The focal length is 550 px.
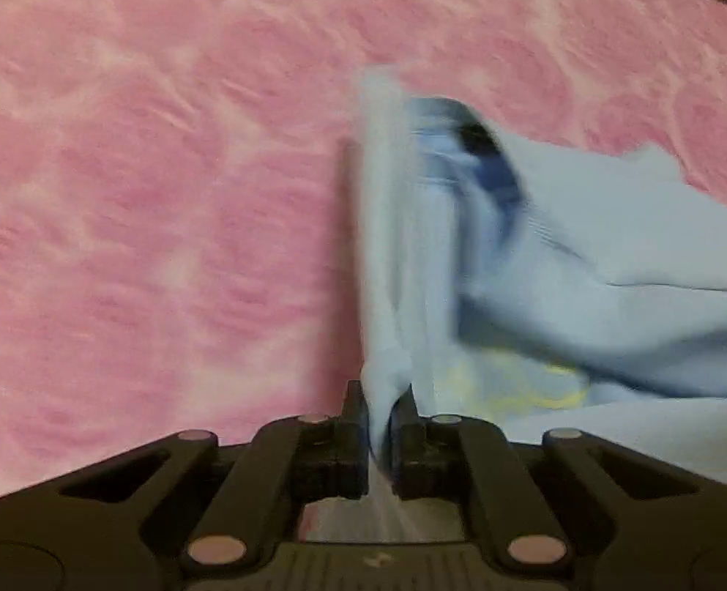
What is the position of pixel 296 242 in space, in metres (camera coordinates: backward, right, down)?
(-0.324, -0.040, -0.031)

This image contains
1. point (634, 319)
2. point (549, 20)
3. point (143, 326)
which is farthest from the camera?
point (549, 20)

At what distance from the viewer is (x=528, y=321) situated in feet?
0.79

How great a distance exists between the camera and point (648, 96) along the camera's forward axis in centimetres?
41.0

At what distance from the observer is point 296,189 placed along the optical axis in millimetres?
338

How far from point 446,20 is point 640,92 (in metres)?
0.18

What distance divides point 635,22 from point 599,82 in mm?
122

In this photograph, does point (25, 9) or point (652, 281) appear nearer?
point (652, 281)

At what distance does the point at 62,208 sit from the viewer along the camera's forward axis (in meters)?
0.31

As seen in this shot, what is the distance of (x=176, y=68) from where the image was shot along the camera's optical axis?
0.36m

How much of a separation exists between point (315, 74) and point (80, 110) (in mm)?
176

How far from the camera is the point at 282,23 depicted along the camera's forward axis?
15.39 inches

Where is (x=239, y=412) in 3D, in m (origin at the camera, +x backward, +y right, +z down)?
(-0.283, -0.066, 0.063)

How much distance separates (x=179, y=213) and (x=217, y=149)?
0.171 ft

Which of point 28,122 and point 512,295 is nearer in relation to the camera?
point 512,295

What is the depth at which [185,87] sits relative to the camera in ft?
1.17

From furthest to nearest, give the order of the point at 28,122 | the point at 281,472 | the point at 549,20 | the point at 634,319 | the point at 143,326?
1. the point at 549,20
2. the point at 28,122
3. the point at 143,326
4. the point at 634,319
5. the point at 281,472

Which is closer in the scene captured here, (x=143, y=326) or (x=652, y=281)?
(x=652, y=281)

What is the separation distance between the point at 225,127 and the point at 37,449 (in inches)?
9.34

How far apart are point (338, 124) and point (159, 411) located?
0.22 m

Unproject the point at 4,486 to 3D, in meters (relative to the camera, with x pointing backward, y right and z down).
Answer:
(-0.248, -0.202, 0.111)

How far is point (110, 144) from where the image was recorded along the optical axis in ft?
1.09

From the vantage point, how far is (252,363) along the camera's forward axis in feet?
0.97
